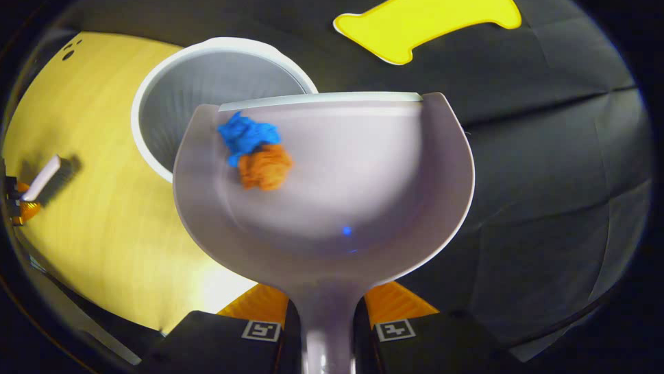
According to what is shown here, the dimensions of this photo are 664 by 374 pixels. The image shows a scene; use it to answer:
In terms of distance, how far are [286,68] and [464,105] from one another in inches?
16.65

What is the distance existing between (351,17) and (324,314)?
44.7cm

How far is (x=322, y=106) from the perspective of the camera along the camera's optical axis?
0.16 meters

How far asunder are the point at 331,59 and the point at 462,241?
0.69m

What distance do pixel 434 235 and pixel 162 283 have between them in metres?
0.42

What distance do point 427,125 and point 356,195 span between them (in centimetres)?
8.9

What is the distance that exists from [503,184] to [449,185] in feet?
1.72

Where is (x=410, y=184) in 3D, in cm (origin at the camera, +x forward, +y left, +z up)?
(16.2, -6.1, 0.1)

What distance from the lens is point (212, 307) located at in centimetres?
30.1

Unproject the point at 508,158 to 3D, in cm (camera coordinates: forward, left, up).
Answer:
(43.5, -46.5, 7.2)

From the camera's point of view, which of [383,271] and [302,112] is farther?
[302,112]

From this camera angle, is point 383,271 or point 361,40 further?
point 361,40

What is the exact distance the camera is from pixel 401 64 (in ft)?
1.21

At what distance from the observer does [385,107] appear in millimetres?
164

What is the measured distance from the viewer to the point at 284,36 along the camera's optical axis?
0.33m

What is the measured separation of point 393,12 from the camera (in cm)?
24.5

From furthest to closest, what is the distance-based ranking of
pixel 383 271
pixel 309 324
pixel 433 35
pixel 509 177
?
pixel 509 177, pixel 433 35, pixel 383 271, pixel 309 324

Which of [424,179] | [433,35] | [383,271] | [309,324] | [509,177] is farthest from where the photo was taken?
[509,177]

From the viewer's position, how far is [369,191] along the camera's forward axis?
164 millimetres

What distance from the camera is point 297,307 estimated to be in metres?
0.09

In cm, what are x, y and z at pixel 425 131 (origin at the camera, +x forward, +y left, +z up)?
(16.5, -7.9, 5.1)

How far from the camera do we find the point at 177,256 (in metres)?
0.30

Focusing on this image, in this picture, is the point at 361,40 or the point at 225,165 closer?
the point at 225,165
